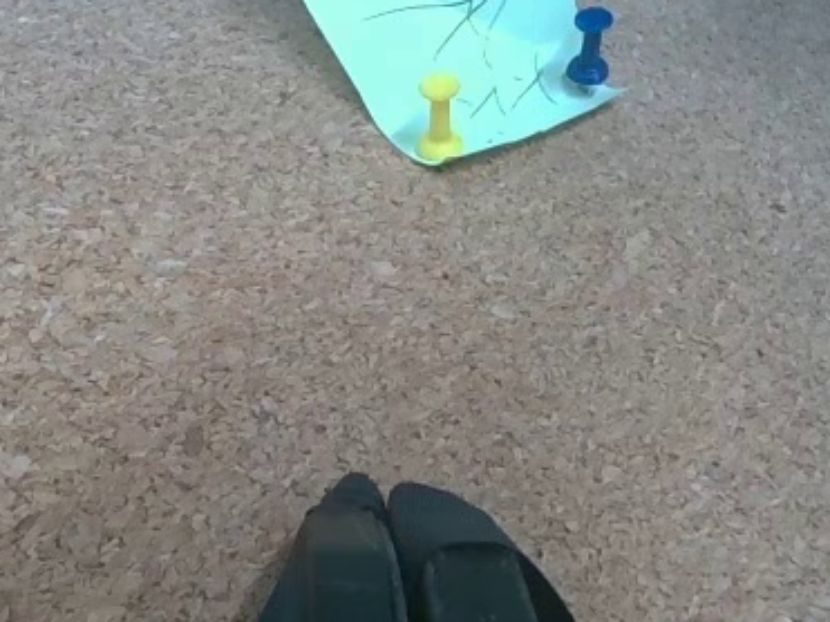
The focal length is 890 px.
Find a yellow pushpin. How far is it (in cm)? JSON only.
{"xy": [441, 142], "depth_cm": 15.0}
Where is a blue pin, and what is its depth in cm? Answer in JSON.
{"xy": [587, 70], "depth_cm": 16.5}
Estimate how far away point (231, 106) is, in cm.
15.0
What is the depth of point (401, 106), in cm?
15.7
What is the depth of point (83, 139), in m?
0.139
